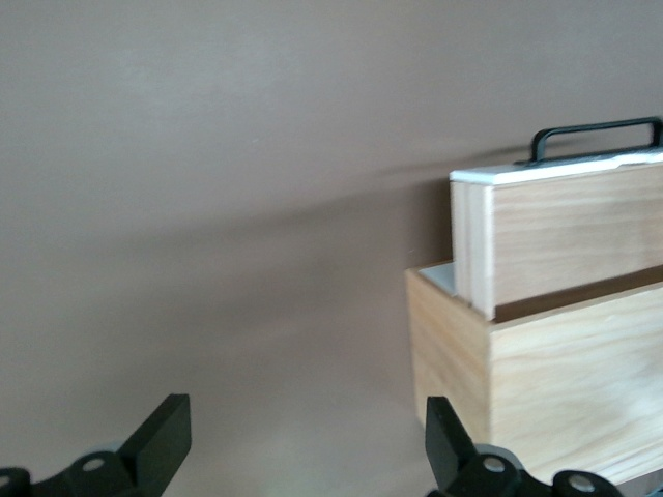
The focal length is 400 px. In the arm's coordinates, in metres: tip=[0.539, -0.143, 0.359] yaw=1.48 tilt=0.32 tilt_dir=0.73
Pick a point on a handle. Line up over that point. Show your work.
Handle: pixel (537, 147)
Spot straight below the gripper: (257, 220)
Offset right in the image ≈ 0.282 m
Offset up in the image ≈ 0.085 m
Image right, in the arm's axes = (cos(yaw), sin(yaw)) = (cos(1.48), sin(1.48)) = (0.091, 0.996)
Image up, in the arm's axes = (-sin(yaw), cos(yaw)) = (-0.996, 0.091)
Move = offset right × image right + offset up × image up = 0.282 × (0.091, 0.996) + 0.085 × (-0.996, 0.091) = (-0.059, 0.289) m
New position = tip + move = (0.539, -0.143) + (-0.059, 0.289) = (0.480, 0.146) m
Length of the move = √((-0.059)² + 0.289²) = 0.295 m
Lined up before moving (within 0.02 m)? 0.295 ≥ 0.02, so no
